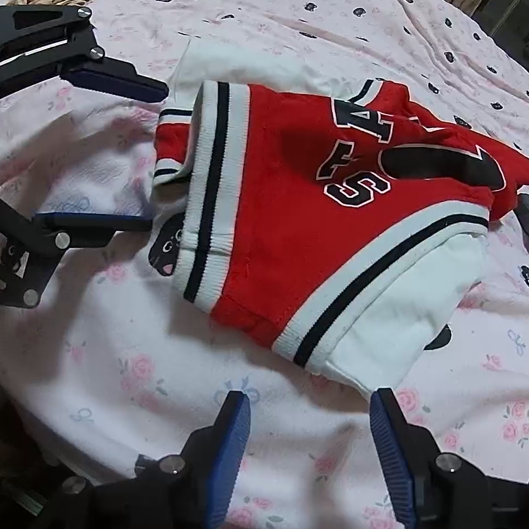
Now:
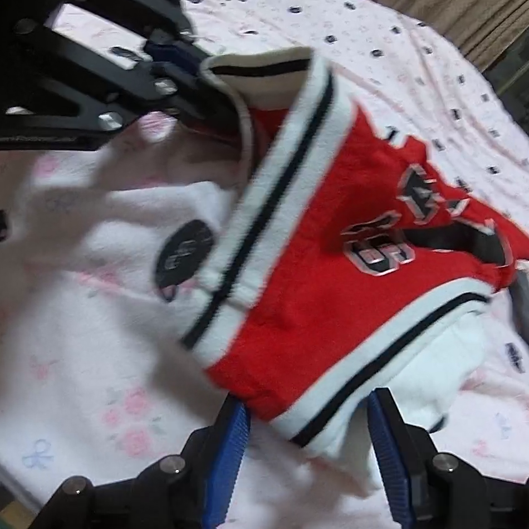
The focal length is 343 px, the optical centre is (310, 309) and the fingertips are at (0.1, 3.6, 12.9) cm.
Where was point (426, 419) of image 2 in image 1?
[423, 334]
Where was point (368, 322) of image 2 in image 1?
[349, 247]
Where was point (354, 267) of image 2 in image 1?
[334, 203]
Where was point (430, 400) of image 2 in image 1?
[424, 314]
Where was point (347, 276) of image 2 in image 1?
[326, 211]
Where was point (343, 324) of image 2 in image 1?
[324, 252]
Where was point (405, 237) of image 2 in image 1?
[384, 171]
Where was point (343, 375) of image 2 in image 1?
[330, 295]
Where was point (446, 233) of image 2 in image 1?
[428, 163]
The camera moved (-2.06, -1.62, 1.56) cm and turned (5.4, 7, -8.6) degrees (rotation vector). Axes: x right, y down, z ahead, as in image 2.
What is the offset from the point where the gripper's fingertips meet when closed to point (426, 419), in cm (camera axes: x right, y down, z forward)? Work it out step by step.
In image 1: (423, 334)
Lens distortion: too large to triangulate
Depth: about 13.6 cm
Right of the camera: about 5.0 cm
Down from the camera: about 4.7 cm
Offset = (right, down, depth) - fingertips = (5.0, 4.7, 13.6) - (0.1, 3.6, 12.9) = (4.9, 1.1, 0.7) cm
Is that point where the fingertips would close? maybe
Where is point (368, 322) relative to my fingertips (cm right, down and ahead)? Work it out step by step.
In image 1: (349, 247)
Lens distortion: small
Corrected for the turn = (349, 247) rotated by (-5.4, -7, 8.6) degrees = (313, 283)
Disparity in x = 313 - 368 = -55 px
Pixels from centre = 313 - 310 = 3 px
Depth = (focal length * move right - pixels from centre * move ahead) / disparity = (343 * (-2.06) - 3 * 1.56) / (-55) = (-706.58 - 4.68) / (-55) = -711.26 / (-55) = 12.9 cm
Right of the camera = (x - centre x) * depth / focal length = (368 - 310) * 12.9 / 343 = 2.2 cm
Down from the camera = (y - centre y) * depth / focal length = (322 - 309) * 12.9 / 343 = 0.5 cm
Offset = (right, down, depth) - fingertips = (2.2, 0.5, 12.9) - (0.1, 3.6, 12.9) = (2.1, -3.1, 0.0) cm
Is that point where the fingertips would close? no
